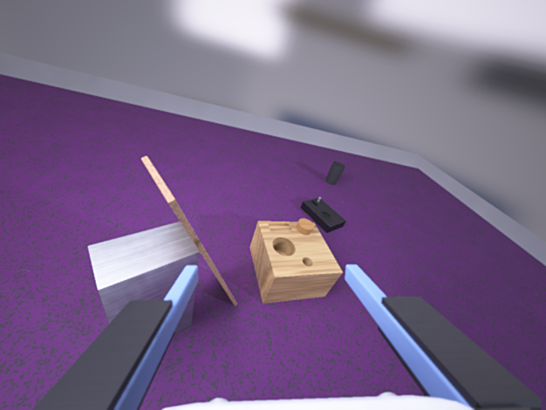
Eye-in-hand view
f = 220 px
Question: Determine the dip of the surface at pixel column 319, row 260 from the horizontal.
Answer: about 0°

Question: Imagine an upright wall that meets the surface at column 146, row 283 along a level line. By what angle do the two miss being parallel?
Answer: about 0°

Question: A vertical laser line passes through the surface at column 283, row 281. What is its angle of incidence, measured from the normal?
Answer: about 90°

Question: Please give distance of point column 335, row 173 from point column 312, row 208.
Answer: about 8.4 in

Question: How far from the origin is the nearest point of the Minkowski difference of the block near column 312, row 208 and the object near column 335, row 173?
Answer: about 5.8 in

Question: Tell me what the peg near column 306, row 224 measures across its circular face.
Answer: about 1.1 in

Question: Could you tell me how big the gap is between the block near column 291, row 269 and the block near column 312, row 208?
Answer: about 3.5 in

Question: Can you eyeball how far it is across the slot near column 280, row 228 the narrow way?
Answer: about 0.8 in

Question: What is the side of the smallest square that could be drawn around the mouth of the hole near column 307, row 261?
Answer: about 0.7 in

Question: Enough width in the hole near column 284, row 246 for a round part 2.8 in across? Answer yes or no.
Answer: no

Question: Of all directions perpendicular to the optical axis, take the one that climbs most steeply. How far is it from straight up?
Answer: about 35°

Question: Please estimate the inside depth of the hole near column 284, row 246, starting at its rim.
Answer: about 1.3 in

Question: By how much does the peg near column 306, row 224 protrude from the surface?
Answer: about 0.5 in

